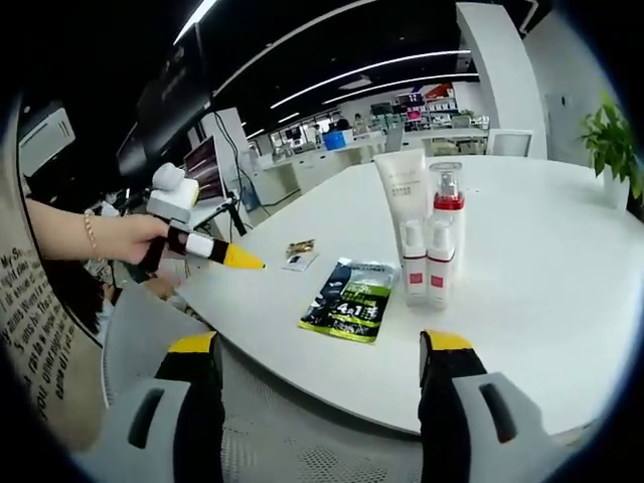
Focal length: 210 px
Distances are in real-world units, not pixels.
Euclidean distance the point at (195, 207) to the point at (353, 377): 88.2 cm
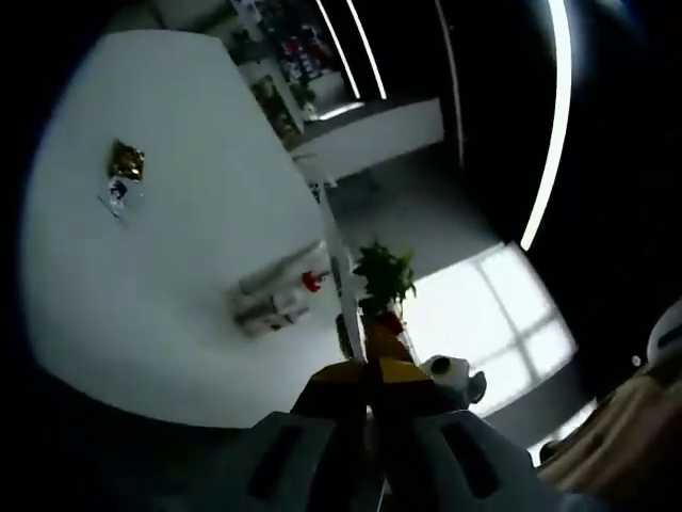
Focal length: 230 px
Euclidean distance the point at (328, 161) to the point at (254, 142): 222.8 cm
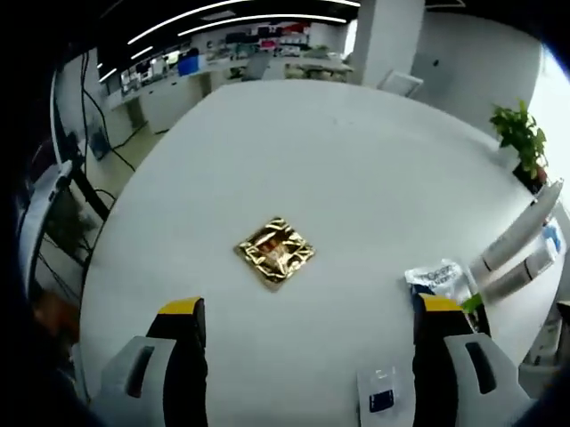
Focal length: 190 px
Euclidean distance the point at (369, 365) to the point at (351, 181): 23.4 cm
